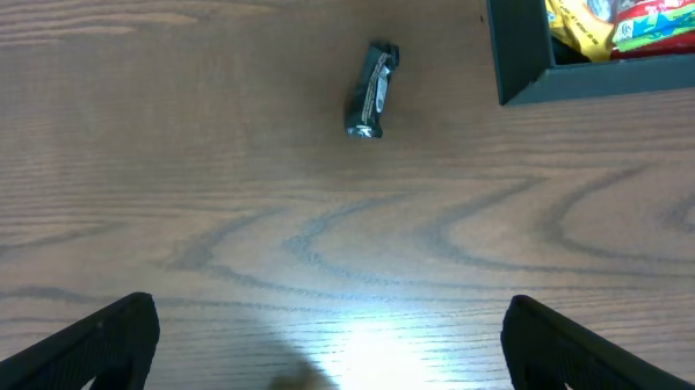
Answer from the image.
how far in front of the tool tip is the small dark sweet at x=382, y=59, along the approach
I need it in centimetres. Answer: 24.9 centimetres.
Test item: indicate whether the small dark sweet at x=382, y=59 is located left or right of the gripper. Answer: Right.
